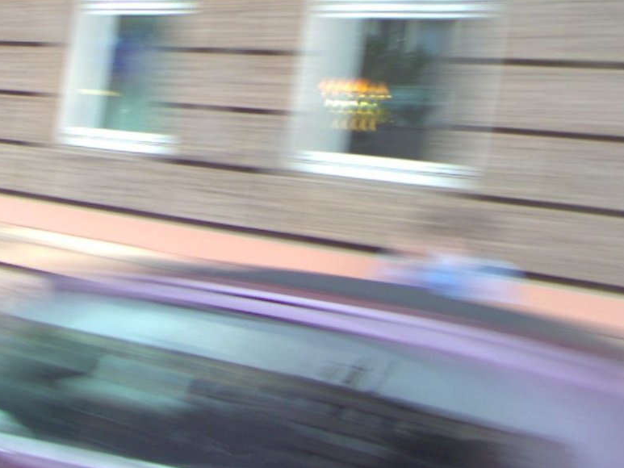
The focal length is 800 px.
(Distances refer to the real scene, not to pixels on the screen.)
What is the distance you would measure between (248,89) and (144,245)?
4.34 feet

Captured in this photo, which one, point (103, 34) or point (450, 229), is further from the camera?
point (103, 34)

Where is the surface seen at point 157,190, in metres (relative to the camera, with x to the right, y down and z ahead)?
(-1.14, -0.31, 5.77)

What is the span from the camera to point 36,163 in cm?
615

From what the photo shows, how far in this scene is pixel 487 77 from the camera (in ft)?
16.8

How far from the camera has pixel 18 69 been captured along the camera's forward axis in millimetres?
6246

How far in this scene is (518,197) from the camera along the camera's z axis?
502 centimetres

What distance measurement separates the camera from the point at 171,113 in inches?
227

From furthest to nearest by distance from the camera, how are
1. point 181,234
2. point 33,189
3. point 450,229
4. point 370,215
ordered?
point 33,189 → point 181,234 → point 370,215 → point 450,229

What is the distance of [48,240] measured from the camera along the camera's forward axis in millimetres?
6034

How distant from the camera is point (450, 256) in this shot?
4.15 m

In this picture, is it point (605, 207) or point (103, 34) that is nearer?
point (605, 207)

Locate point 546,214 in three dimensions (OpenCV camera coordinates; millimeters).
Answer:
(1306, -109, 4971)

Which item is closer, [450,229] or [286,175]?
[450,229]

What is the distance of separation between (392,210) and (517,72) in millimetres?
1057

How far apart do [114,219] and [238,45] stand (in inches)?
61.1

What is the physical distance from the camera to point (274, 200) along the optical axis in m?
5.49

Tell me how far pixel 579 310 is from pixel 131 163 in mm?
3101

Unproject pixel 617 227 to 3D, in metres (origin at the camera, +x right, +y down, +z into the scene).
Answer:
(1.63, -0.04, 4.85)

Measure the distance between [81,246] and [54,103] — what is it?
1207mm

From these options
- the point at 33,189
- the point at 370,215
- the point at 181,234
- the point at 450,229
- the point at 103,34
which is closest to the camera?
the point at 450,229

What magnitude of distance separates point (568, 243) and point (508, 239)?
0.31 metres

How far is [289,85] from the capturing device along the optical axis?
551cm
